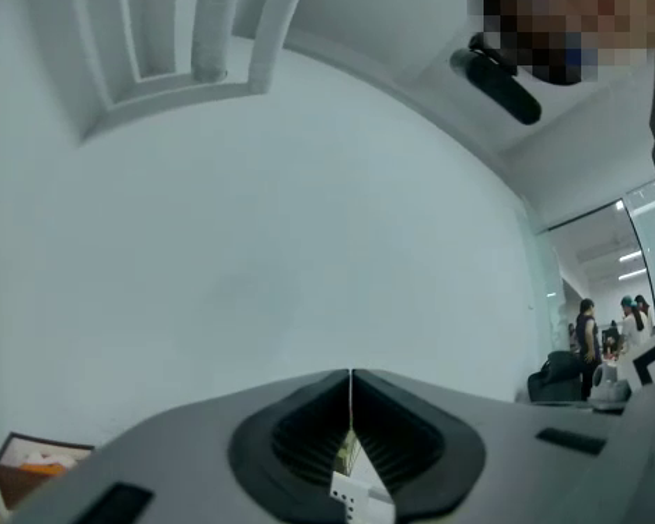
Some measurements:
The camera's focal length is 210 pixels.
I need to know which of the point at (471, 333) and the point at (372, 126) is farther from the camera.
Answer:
the point at (372, 126)
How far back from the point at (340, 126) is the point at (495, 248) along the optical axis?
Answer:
about 9.8in
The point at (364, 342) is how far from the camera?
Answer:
about 21.0in
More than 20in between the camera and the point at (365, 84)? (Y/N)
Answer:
Y
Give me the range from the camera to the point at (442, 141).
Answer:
about 44.8in
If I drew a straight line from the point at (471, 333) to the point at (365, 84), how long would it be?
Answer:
about 55.1in
